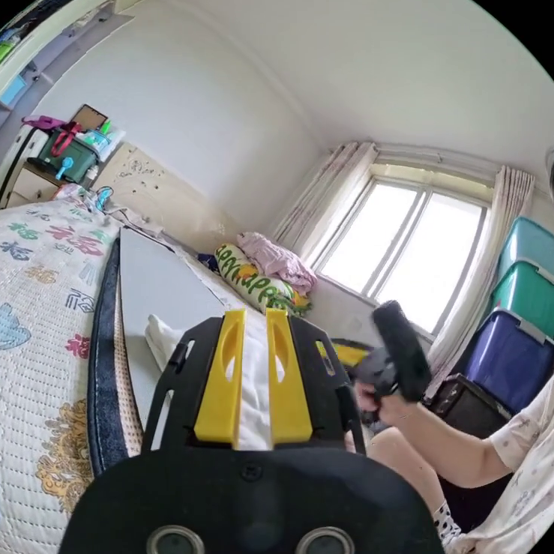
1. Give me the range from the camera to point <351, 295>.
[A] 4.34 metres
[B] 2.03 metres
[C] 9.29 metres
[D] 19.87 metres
B
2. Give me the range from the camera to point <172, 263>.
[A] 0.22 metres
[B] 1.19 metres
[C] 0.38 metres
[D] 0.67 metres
B
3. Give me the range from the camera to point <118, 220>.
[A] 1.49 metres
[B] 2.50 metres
A
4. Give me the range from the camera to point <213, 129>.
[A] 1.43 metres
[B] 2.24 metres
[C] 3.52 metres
B
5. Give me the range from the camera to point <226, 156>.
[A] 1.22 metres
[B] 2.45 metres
B
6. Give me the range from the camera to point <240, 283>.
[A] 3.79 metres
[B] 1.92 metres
B
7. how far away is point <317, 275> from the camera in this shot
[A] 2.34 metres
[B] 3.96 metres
A
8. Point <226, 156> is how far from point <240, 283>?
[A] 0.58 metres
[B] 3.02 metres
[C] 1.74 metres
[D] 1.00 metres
C
